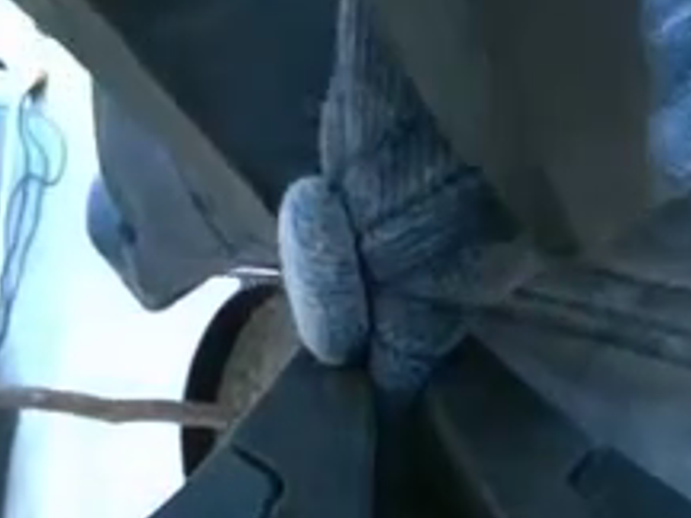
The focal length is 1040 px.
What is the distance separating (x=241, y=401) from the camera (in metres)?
0.467

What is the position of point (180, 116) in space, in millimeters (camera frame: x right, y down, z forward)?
(-17, -15, 107)

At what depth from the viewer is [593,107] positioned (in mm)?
83

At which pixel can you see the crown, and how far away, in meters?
(414, 346), 0.093 meters

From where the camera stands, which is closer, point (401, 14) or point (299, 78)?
point (401, 14)

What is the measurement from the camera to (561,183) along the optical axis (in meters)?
0.088

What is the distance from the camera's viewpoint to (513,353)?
0.329ft

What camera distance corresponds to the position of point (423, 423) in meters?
0.087

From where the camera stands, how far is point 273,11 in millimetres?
110

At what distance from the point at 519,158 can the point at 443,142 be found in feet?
0.035

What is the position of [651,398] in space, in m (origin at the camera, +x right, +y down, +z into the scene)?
(0.030, 0.014, 0.105)

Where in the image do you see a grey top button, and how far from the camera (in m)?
[321, 270], 0.093 m

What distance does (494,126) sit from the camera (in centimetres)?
8.3

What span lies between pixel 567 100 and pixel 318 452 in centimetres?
3.3

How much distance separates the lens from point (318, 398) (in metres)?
0.085

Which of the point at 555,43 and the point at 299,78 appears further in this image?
the point at 299,78

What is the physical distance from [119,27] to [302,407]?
47 mm
